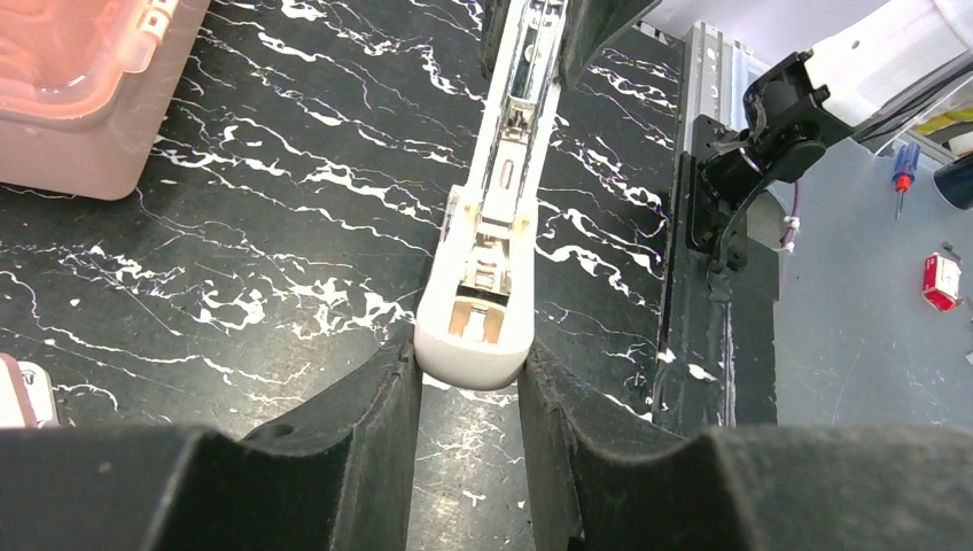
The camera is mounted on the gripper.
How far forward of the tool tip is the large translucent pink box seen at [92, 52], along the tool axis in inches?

6.5

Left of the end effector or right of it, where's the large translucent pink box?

left

